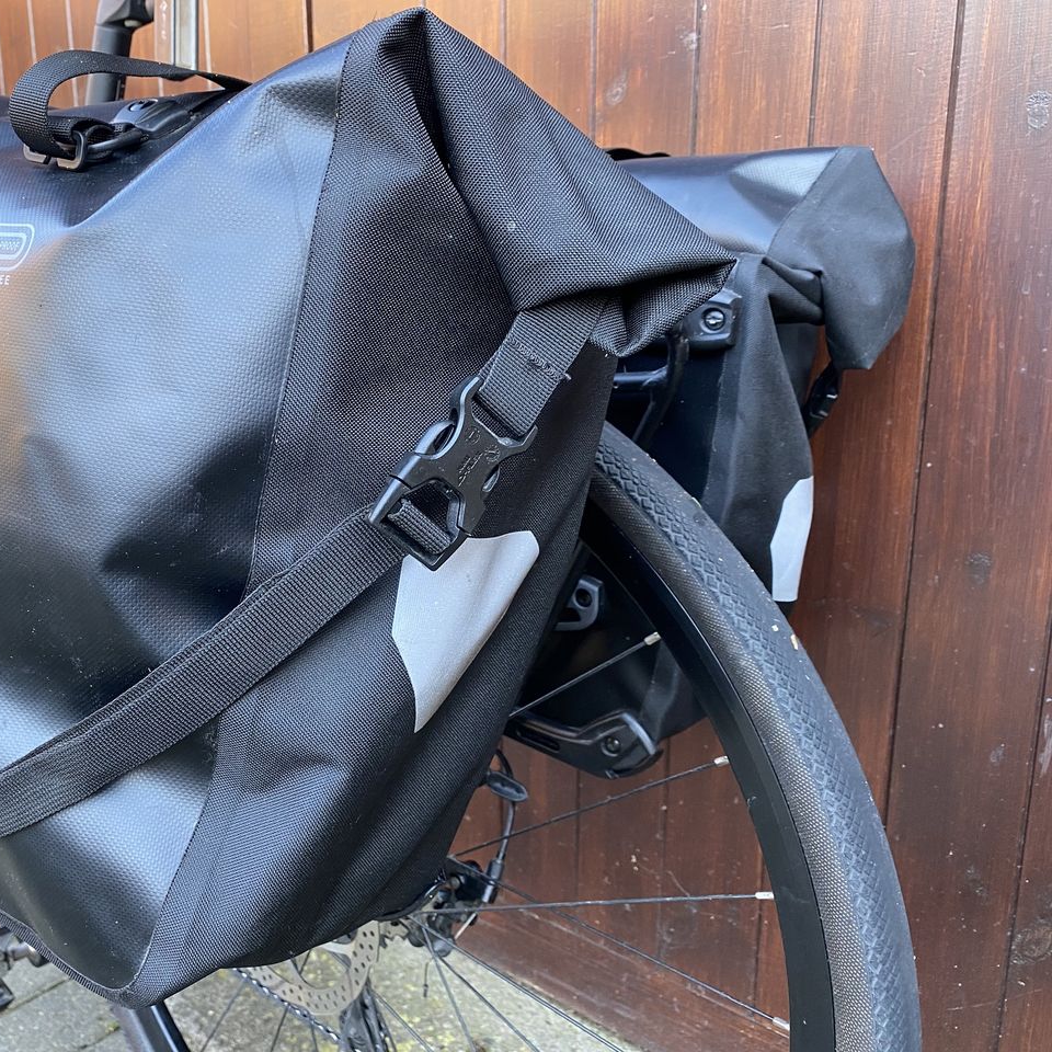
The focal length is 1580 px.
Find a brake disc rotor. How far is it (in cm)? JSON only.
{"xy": [316, 980], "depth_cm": 103.6}
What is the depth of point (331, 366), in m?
0.715
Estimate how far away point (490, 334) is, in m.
0.741
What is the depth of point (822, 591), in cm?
106.3
